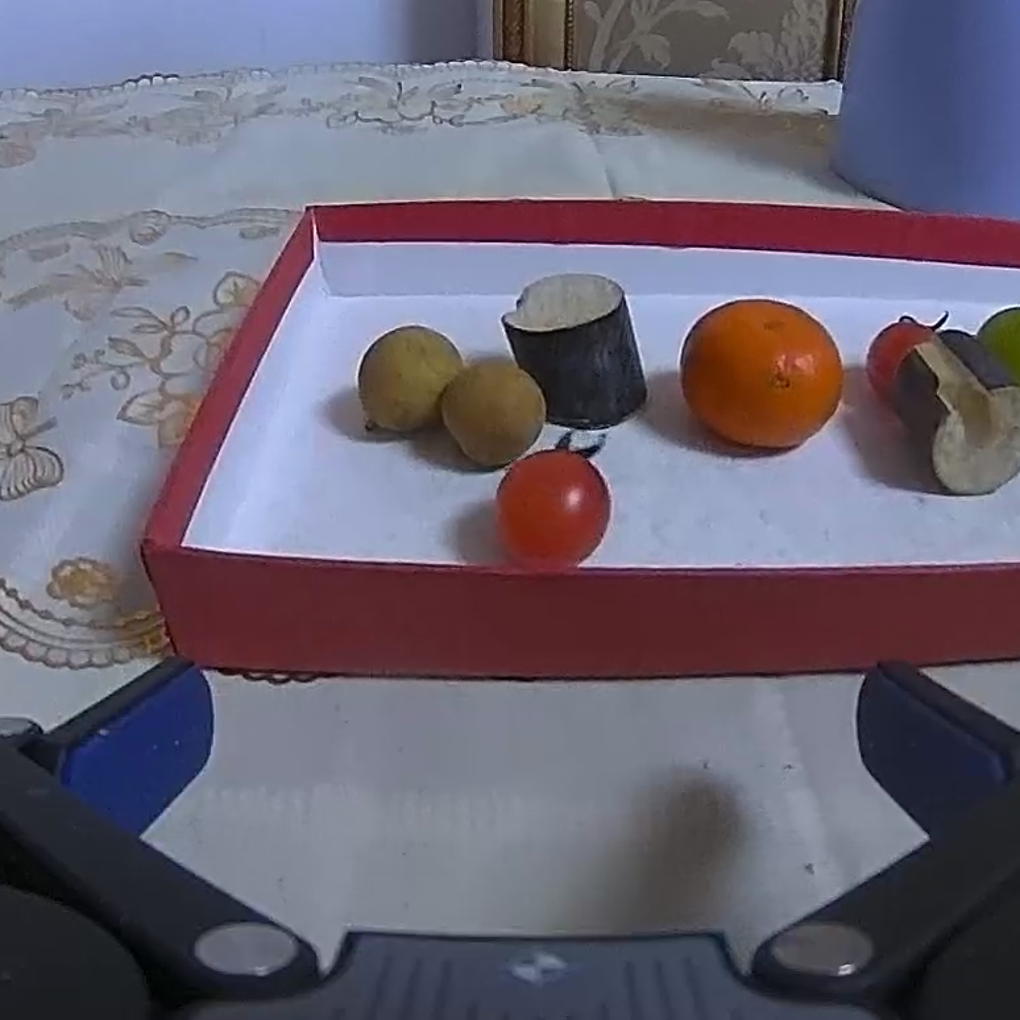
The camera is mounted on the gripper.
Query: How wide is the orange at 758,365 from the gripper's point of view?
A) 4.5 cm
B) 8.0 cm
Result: A) 4.5 cm
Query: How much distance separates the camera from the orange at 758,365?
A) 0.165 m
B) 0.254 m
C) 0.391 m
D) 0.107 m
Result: B) 0.254 m
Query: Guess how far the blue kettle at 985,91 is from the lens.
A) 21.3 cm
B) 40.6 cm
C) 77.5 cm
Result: B) 40.6 cm
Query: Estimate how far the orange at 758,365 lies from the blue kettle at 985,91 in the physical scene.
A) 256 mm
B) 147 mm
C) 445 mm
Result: A) 256 mm
